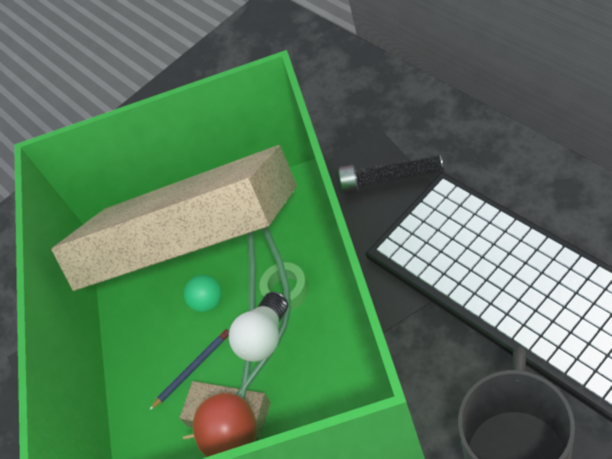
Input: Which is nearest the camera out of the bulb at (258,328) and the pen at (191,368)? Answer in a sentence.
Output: It's the bulb.
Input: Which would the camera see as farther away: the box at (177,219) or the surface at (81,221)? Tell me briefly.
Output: Farther: the surface at (81,221)
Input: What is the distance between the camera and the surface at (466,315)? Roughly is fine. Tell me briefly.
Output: Roughly 77 centimetres from the viewpoint.
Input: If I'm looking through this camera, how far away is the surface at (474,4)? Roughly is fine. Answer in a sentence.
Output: Its depth is about 107 centimetres.
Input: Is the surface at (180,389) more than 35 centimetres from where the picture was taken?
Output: Yes
